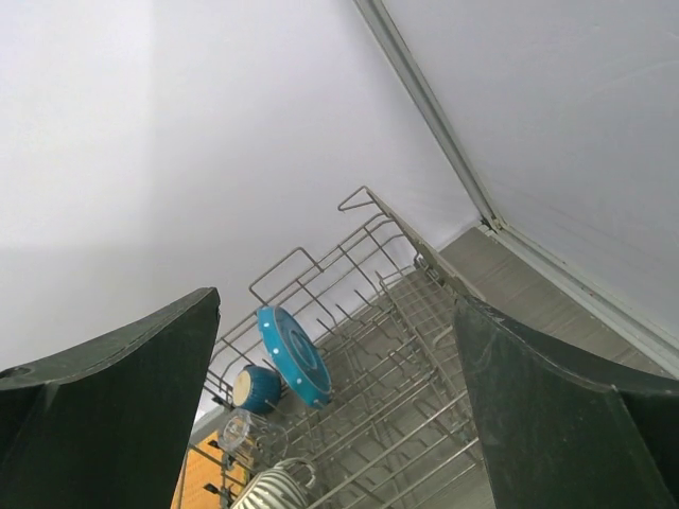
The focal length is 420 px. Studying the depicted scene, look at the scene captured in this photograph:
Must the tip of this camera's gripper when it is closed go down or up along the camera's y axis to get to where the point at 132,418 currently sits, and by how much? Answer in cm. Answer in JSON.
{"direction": "down", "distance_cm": 1.8}

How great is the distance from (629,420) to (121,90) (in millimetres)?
762

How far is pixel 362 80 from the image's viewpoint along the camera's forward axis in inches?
28.26

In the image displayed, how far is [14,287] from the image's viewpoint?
29.64 inches

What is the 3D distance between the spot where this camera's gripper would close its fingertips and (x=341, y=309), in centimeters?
72.9

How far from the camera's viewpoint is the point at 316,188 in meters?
0.786

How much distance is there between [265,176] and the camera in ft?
2.480

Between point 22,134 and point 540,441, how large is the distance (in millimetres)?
818

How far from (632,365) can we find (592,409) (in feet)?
1.747

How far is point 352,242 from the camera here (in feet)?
2.750

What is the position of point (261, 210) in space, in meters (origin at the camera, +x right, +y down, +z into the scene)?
(-0.150, -0.082, 0.783)

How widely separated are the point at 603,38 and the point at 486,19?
151 millimetres

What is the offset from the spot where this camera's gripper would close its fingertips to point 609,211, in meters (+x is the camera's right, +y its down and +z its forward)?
(0.303, -0.066, 0.311)

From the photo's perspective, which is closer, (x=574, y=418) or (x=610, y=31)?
(x=574, y=418)

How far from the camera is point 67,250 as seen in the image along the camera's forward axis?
74.3 cm

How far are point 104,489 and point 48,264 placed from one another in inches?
32.43

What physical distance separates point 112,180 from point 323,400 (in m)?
0.510

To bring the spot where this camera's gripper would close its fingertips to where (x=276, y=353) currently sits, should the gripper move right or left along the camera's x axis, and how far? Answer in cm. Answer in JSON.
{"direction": "left", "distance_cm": 9.2}

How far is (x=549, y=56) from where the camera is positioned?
0.379m

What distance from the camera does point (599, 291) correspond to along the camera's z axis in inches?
23.96

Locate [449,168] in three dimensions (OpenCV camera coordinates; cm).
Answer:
(21.4, -17.1, 82.3)

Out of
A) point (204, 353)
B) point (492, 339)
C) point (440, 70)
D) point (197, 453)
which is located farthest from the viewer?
point (197, 453)

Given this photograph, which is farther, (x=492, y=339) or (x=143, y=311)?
(x=143, y=311)

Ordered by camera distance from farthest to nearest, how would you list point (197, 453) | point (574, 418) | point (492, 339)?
point (197, 453)
point (492, 339)
point (574, 418)

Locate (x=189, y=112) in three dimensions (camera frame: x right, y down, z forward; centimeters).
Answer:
(-25.1, -23.4, 68.4)

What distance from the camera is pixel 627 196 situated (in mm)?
411

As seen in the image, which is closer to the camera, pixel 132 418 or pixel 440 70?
pixel 132 418
